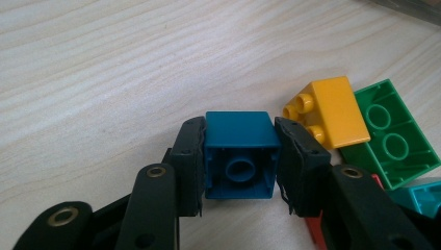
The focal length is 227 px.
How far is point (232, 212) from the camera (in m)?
0.114
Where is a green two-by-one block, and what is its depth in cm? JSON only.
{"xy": [388, 134], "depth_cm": 11.0}
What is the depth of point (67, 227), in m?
0.053
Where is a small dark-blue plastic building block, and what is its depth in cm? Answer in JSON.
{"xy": [239, 156], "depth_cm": 8.7}
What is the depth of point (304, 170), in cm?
7.1
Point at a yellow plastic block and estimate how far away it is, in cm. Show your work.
Position in the image: (332, 111)
Endpoints: (310, 82), (335, 148)
Size in pixels = √((335 − 310)² + (148 − 82)²) = 71 px
Actual size ≈ 3.1 cm
Depth = focal length × actual size / size in pixels = 227 × 3.1 / 71 = 9.9 cm
